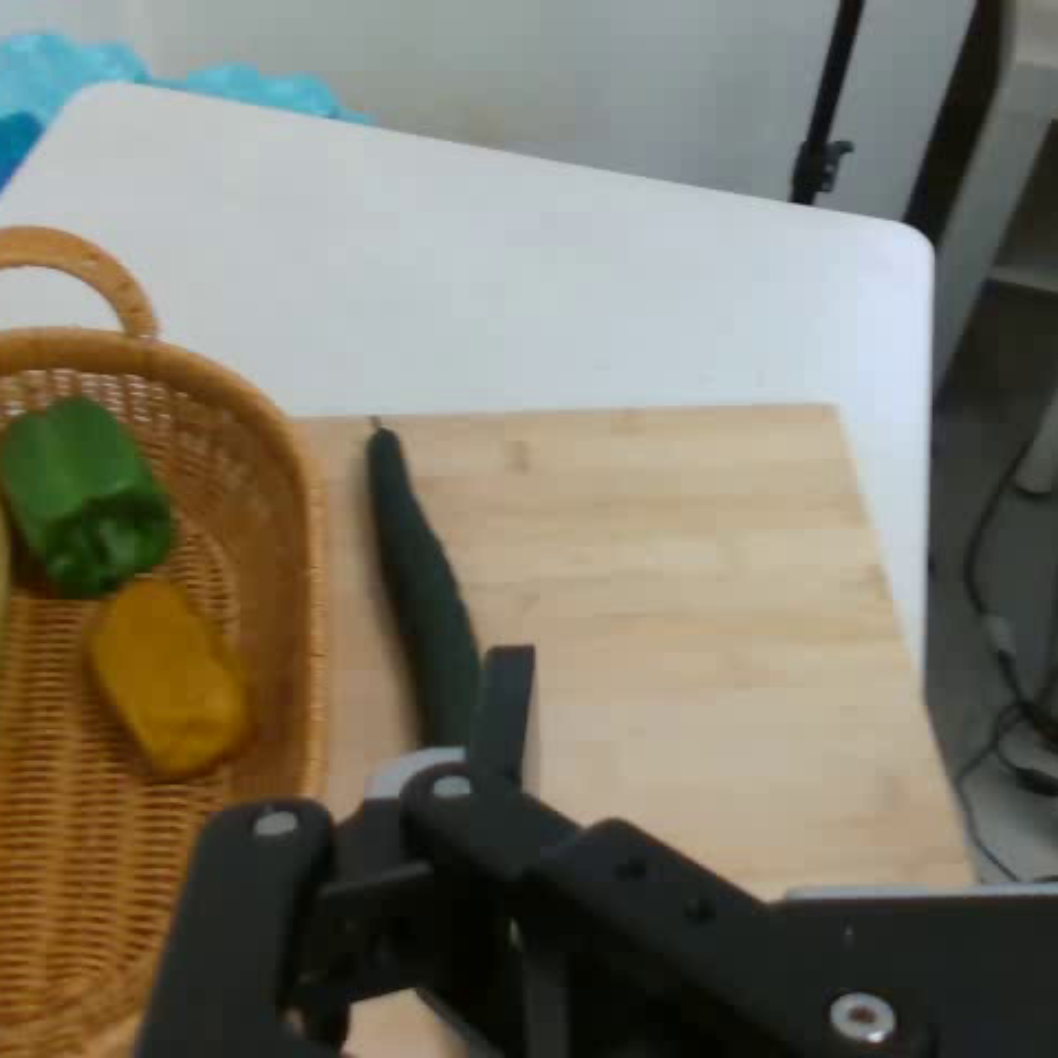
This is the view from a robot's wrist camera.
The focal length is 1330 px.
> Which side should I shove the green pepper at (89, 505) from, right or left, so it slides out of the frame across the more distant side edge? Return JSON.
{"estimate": "left"}
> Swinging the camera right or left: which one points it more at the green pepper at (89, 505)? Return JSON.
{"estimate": "left"}
